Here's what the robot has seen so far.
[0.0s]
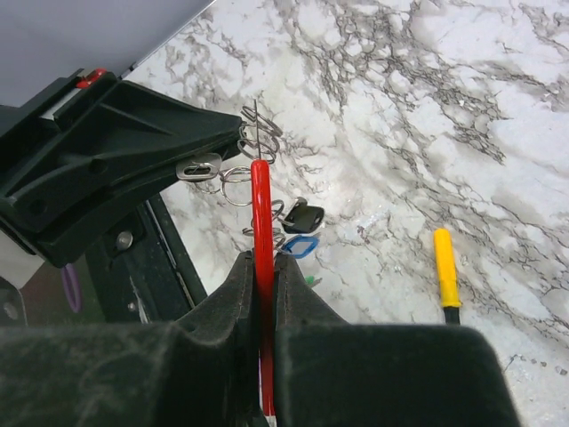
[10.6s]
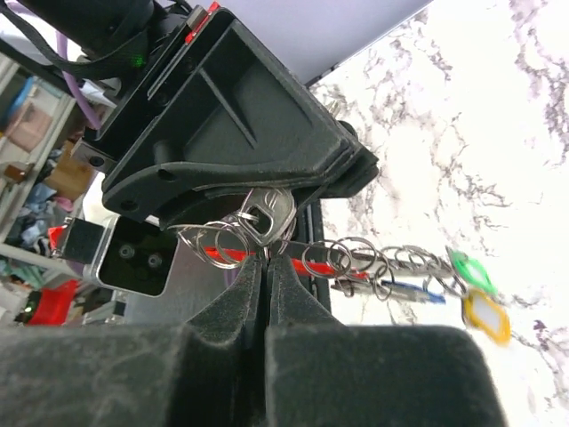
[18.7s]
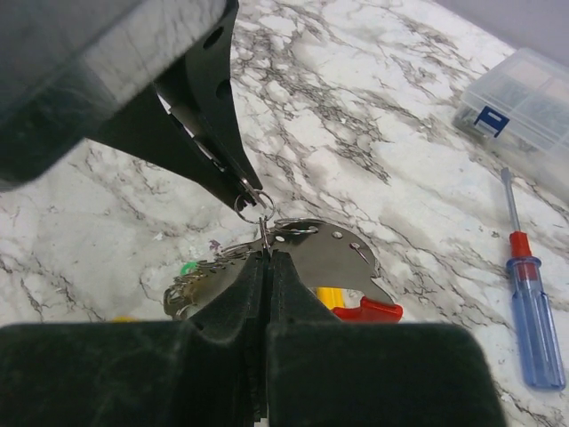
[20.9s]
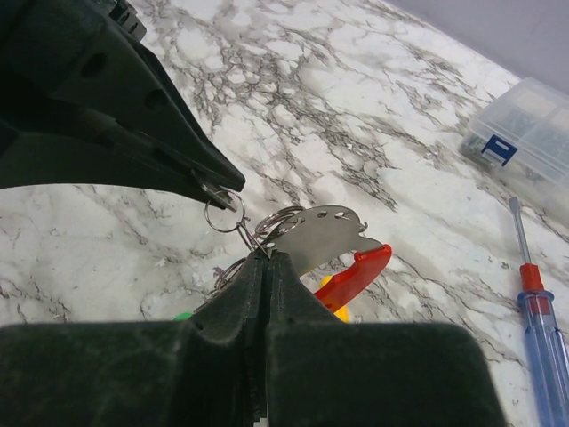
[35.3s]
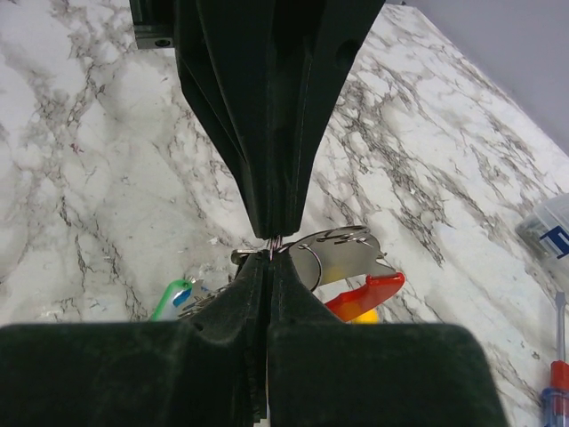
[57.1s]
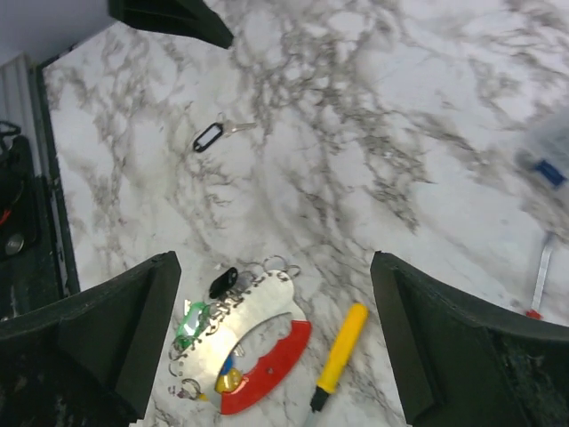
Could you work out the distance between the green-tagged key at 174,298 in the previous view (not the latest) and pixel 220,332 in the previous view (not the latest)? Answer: 7.8 in
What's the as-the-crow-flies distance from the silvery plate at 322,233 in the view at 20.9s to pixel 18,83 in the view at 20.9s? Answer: 4.6 in
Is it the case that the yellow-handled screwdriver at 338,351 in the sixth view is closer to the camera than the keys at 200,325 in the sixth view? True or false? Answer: true
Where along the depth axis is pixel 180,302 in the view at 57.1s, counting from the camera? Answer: 15.2 in
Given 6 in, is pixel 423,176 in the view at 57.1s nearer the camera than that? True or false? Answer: false
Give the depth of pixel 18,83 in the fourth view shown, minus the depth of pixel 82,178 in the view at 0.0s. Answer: -3.3 in
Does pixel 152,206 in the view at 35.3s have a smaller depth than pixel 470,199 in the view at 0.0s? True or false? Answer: true
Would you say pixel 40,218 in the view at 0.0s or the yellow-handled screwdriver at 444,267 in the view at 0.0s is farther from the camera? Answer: the yellow-handled screwdriver at 444,267 in the view at 0.0s
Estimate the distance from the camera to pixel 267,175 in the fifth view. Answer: 5.0 in
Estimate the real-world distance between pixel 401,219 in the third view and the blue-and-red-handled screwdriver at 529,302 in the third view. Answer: 4.5 in
